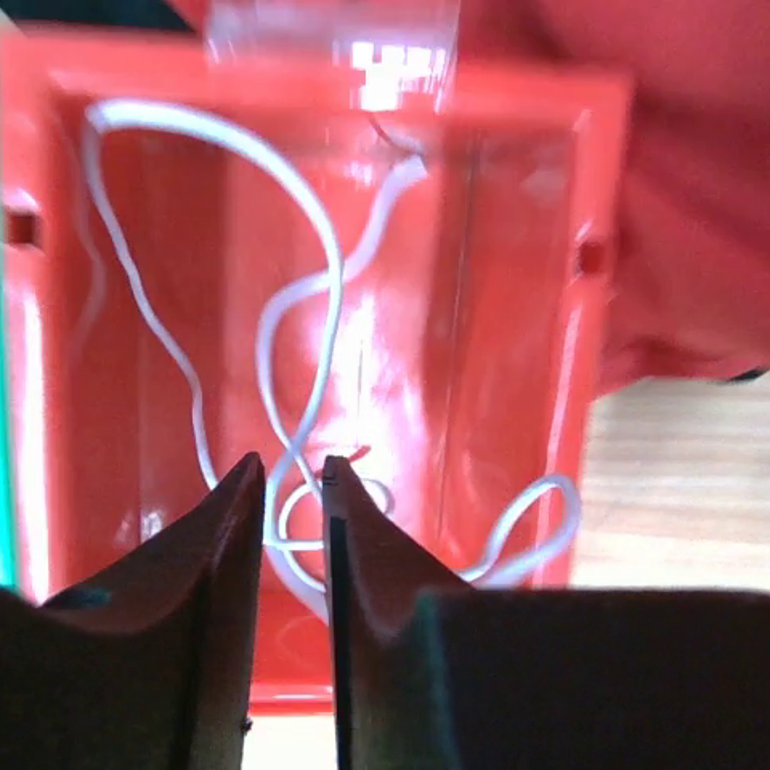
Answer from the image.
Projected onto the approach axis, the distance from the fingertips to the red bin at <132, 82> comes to 4.0 centimetres.
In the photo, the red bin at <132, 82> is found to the left of the gripper.
